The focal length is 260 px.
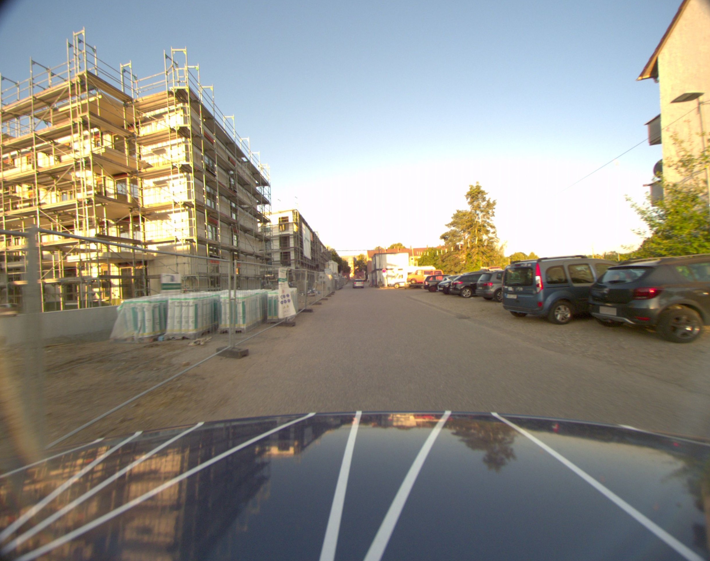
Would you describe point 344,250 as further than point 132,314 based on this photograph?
Yes

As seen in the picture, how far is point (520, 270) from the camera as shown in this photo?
762 cm

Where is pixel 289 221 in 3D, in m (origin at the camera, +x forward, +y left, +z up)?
(43.08, 10.45, 9.69)

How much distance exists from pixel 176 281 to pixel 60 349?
9.19 metres

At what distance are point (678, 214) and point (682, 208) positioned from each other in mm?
245

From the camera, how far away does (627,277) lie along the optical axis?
5.56 meters

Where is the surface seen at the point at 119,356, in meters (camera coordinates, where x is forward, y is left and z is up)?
(6.33, 5.53, -1.79)

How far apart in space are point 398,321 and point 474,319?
280cm

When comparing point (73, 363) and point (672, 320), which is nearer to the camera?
point (672, 320)

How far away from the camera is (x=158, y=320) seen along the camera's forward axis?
718 cm

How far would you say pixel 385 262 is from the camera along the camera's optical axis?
46.0 m

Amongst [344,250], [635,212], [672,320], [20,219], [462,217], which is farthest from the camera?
[462,217]

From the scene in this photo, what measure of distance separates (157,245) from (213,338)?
436 inches

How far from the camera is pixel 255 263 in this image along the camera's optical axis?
86.0 feet

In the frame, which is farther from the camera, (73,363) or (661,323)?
(73,363)

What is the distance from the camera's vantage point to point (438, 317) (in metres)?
10.2

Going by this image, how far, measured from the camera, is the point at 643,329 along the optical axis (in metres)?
5.03

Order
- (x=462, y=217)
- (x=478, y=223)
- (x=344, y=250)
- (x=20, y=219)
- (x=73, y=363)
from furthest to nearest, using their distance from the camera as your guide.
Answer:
1. (x=462, y=217)
2. (x=478, y=223)
3. (x=344, y=250)
4. (x=20, y=219)
5. (x=73, y=363)

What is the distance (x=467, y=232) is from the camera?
177 feet

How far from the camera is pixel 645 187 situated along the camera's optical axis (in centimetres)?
1174

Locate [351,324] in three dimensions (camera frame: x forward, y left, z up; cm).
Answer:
(957, 10, -159)

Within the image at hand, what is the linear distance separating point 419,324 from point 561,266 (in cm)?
431

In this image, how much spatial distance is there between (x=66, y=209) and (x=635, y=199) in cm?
2618
